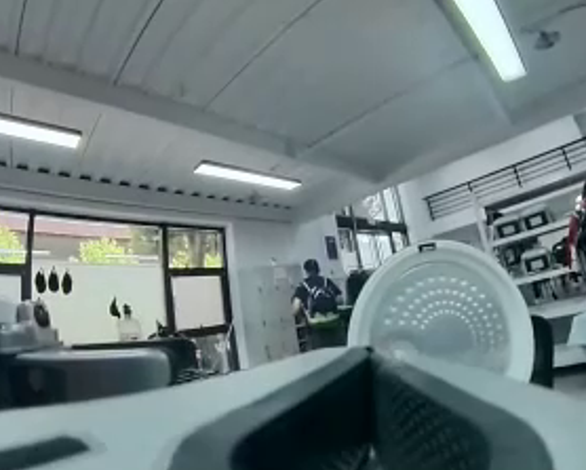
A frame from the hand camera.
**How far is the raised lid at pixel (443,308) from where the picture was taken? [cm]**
38.6 cm

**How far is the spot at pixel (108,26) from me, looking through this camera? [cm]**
162.7 cm

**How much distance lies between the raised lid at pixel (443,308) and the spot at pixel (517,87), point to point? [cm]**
323.9 cm

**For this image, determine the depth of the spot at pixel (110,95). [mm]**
2123 mm

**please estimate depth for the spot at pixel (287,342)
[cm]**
443.6 cm

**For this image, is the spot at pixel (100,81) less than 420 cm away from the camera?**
yes

